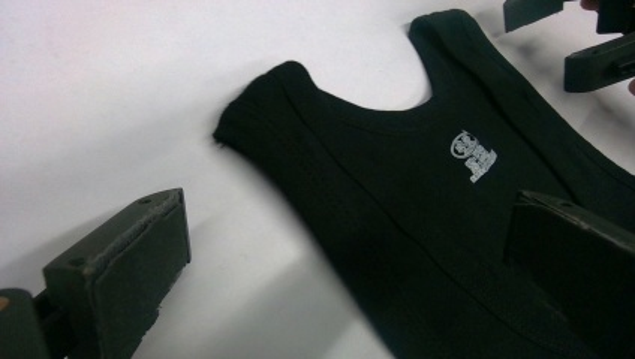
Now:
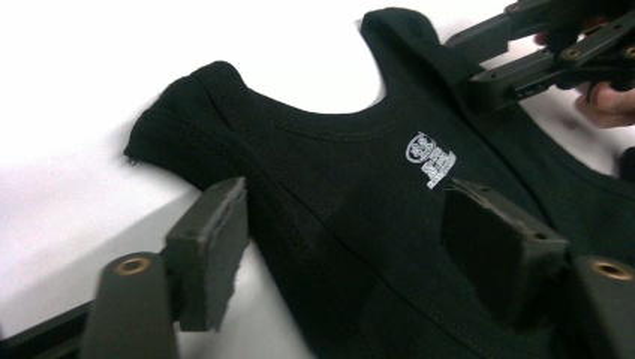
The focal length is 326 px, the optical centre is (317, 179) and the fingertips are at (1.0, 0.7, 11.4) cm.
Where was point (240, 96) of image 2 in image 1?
[309, 92]
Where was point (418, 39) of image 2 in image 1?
[463, 43]
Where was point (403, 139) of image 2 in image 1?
[448, 136]
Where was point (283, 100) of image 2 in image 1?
[343, 98]
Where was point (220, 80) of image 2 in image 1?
[293, 78]
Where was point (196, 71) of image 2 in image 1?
[273, 69]
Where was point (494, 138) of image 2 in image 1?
[535, 138]
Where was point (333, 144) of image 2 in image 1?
[386, 137]
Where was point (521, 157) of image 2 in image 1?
[559, 156]
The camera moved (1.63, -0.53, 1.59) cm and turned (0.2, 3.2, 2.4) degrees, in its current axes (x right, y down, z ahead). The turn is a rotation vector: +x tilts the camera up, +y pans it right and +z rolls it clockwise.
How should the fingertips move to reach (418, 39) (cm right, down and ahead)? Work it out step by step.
Same point in image 1: (463, 43)
Lens distortion: small
Corrected for the turn = (463, 43) rotated by (-0.2, -3.2, -2.4) degrees = (436, 42)
Shift in x = 436 - 418 = 18 px
Pixels from centre = 436 - 317 = 119 px
Depth = (focal length * move right - pixels from centre * move ahead) / shift = (326 * 1.63 - 119 * 1.59) / 18 = (531.38 - 189.21) / 18 = 342.17 / 18 = 19.0 cm
Right of the camera = (x - centre x) * depth / focal length = (418 - 317) * 19.0 / 326 = 5.9 cm
Down from the camera = (y - centre y) * depth / focal length = (39 - 179) * 19.0 / 326 = -8.2 cm
Offset = (right, down, depth) - fingertips = (5.9, -8.2, 19.0) - (1.0, 0.7, 11.4) = (4.9, -8.9, 7.6) cm
If I closed now, would that point be between the fingertips? no
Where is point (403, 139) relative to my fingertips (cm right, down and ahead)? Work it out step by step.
Same point in image 1: (448, 136)
Lens distortion: small
Corrected for the turn = (448, 136) rotated by (-0.2, -3.2, -2.4) degrees = (425, 133)
Shift in x = 425 - 403 = 22 px
Pixels from centre = 425 - 317 = 108 px
Depth = (focal length * move right - pixels from centre * move ahead) / shift = (326 * 1.63 - 108 * 1.59) / 22 = (531.38 - 171.72) / 22 = 359.66 / 22 = 16.3 cm
Right of the camera = (x - centre x) * depth / focal length = (403 - 317) * 16.3 / 326 = 4.3 cm
Down from the camera = (y - centre y) * depth / focal length = (139 - 179) * 16.3 / 326 = -2.0 cm
Offset = (right, down, depth) - fingertips = (4.3, -2.0, 16.3) - (1.0, 0.7, 11.4) = (3.3, -2.7, 4.9) cm
If I closed now, would that point be between the fingertips? no
